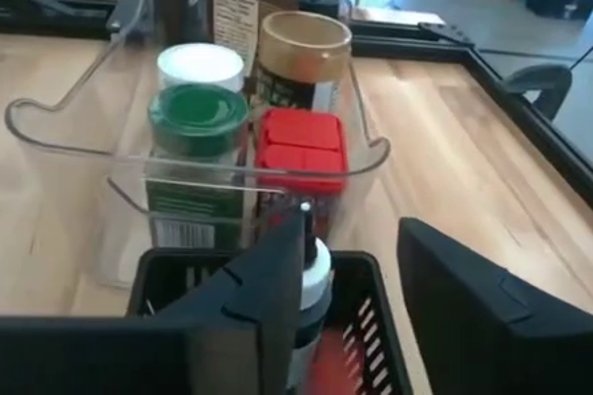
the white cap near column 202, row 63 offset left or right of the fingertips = 7.2 cm to the left.
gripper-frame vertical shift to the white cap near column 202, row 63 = 2.2 cm up.
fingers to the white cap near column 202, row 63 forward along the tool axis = 13.7 cm.
